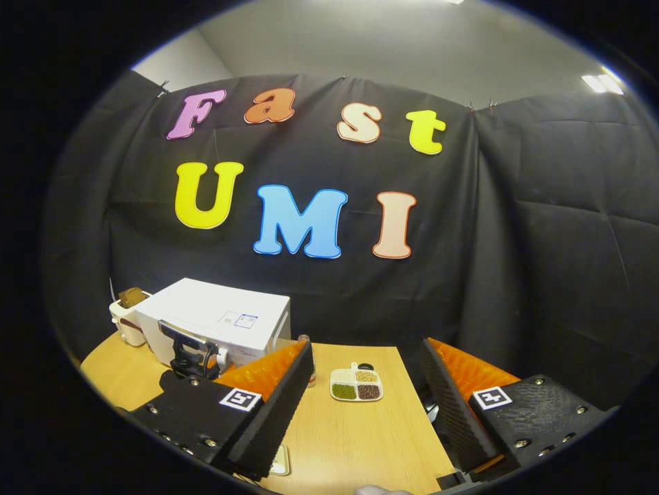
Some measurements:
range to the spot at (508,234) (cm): 61.8
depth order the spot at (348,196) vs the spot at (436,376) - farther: spot at (348,196)
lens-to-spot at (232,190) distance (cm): 79.9
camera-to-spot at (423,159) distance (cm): 81.5
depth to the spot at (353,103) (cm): 77.6
